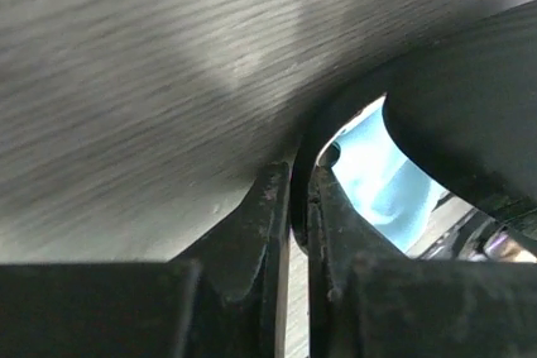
The Euclidean distance from the gripper fingertips to the light blue cloth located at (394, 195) is three centimetres.
